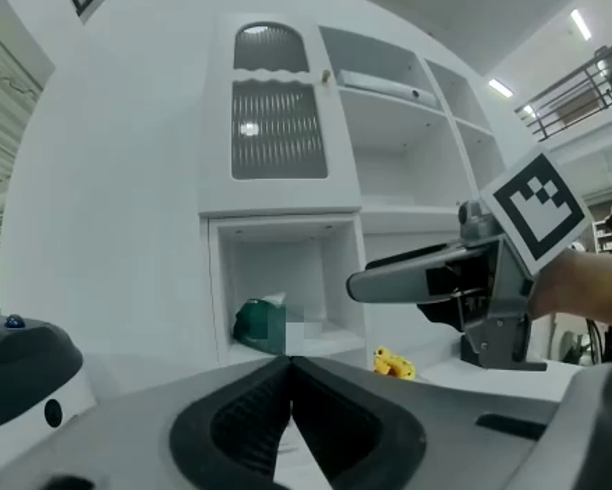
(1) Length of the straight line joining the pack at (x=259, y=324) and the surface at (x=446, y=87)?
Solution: about 117.7 cm
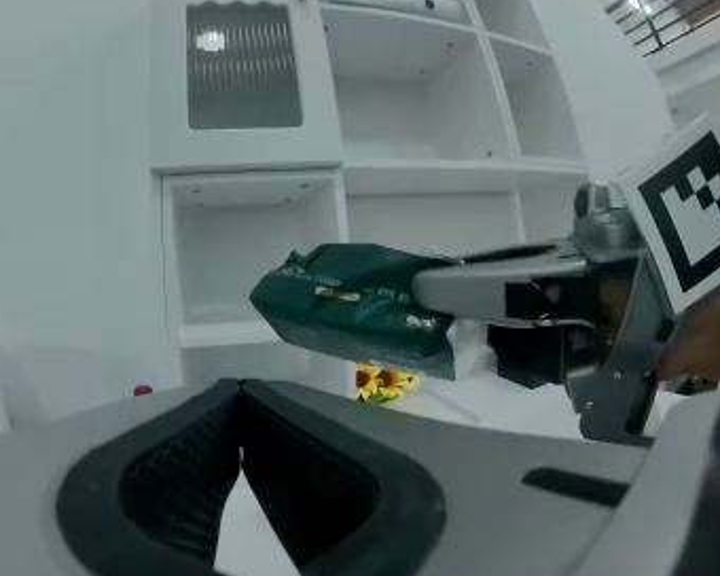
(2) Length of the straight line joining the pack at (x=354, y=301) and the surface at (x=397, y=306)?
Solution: about 2.9 cm
